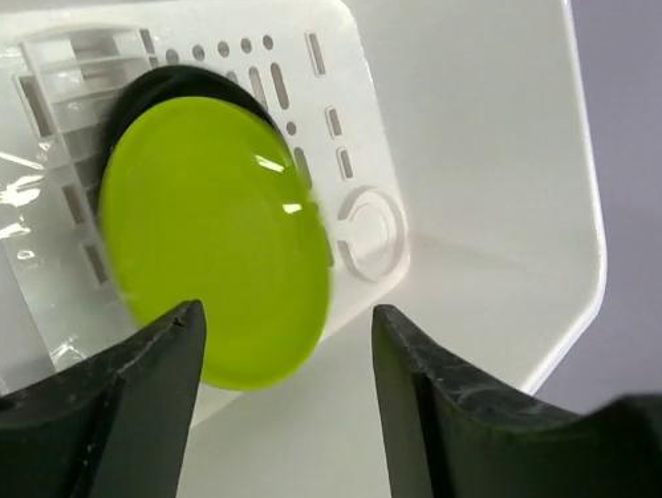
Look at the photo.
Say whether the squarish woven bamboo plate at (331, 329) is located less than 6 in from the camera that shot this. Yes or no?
Squarish woven bamboo plate not found.
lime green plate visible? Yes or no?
Yes.
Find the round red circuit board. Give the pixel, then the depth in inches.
No round red circuit board in view.
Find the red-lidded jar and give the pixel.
Red-lidded jar not found.
